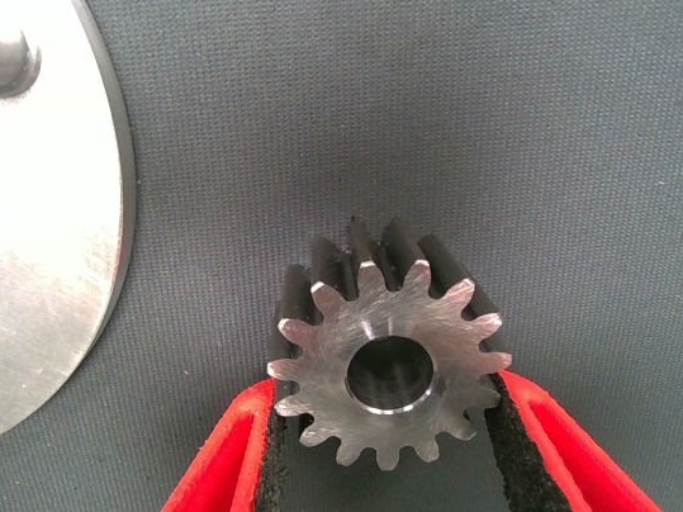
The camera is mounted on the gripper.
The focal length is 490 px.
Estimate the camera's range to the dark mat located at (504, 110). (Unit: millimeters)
92

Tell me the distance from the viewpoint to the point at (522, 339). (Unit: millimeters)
109

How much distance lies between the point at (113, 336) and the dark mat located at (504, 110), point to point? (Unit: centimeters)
9.1

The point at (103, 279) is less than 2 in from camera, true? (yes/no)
no

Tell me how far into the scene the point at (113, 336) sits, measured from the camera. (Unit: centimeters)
10.2

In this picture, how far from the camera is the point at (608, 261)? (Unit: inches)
4.1

